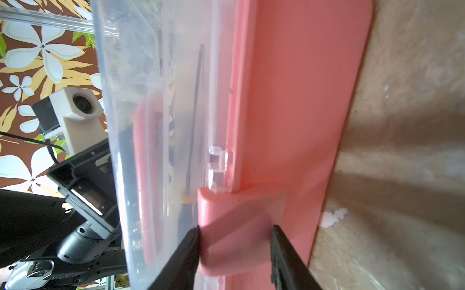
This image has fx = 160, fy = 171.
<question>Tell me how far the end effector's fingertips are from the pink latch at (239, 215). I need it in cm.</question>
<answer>2.1 centimetres</answer>
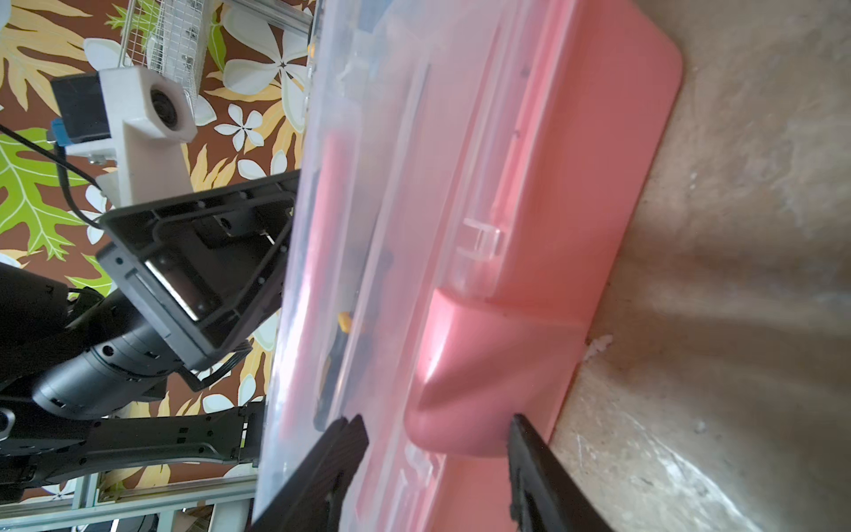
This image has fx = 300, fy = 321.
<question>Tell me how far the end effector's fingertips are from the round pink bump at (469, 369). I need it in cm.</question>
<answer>2.5 centimetres</answer>
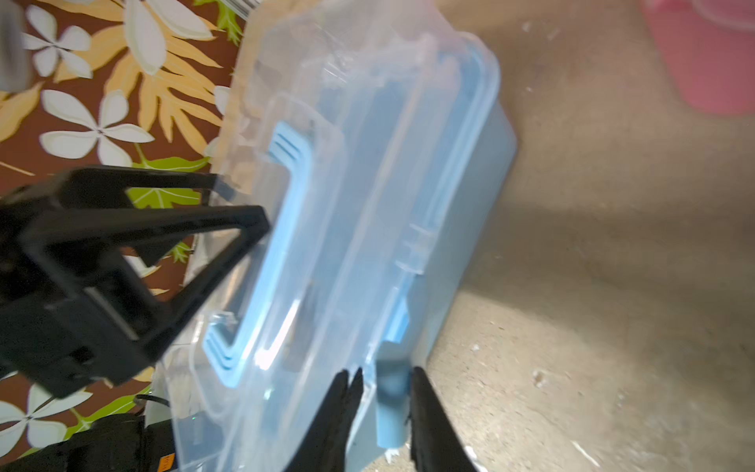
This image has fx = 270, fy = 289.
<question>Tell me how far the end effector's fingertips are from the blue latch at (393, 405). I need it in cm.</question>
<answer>0.8 centimetres</answer>
